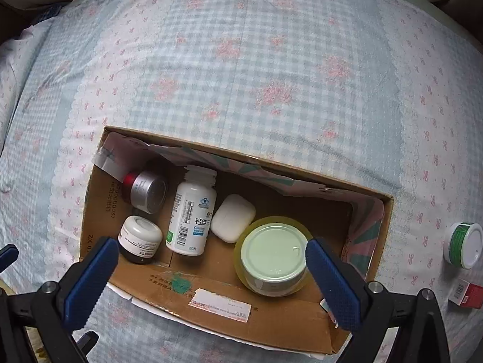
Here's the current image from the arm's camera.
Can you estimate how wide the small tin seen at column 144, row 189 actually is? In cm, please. 6.1 cm
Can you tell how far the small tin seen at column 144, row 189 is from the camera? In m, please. 0.264 m
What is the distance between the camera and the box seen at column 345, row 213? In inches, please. 9.3 in
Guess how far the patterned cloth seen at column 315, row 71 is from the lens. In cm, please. 26.6 cm
